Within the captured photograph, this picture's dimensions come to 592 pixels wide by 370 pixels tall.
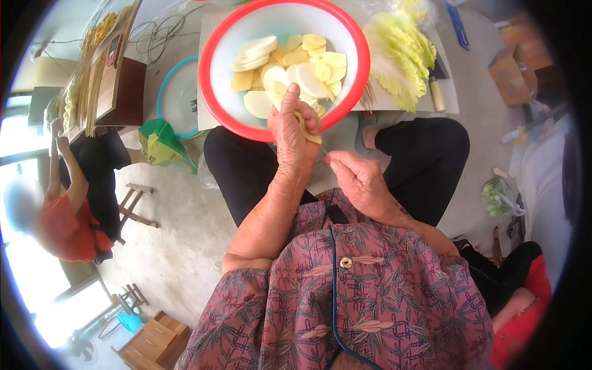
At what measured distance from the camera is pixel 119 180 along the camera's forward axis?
0.97 m

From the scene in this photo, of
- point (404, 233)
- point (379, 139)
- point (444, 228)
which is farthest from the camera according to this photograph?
point (444, 228)

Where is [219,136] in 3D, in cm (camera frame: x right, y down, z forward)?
(-14.4, -8.6, 37.4)

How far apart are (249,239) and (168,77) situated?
2.750ft

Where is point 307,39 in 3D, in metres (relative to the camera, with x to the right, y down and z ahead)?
(0.049, -0.350, 0.387)

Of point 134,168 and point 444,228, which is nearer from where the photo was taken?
point 444,228

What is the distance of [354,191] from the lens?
0.24 meters

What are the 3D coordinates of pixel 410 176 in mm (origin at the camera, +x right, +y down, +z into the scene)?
(277, -2, 364)

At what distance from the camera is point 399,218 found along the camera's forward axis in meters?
0.24

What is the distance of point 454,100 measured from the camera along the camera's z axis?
353 mm

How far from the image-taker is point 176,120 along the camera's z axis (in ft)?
2.42

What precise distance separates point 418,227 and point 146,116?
1320mm

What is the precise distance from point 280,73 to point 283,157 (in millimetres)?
248

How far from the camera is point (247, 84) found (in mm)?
435

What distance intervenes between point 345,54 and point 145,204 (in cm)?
126.5

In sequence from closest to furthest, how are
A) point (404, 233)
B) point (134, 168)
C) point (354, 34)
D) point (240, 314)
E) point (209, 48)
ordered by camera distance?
point (240, 314) < point (404, 233) < point (354, 34) < point (209, 48) < point (134, 168)

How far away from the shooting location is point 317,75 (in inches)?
15.50

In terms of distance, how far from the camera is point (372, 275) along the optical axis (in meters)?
0.17

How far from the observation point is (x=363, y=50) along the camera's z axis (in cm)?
29.4

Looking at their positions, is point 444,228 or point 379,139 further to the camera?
point 444,228

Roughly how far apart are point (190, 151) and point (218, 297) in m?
0.81

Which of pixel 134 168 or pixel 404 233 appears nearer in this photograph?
pixel 404 233

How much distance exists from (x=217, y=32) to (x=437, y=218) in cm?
68.2
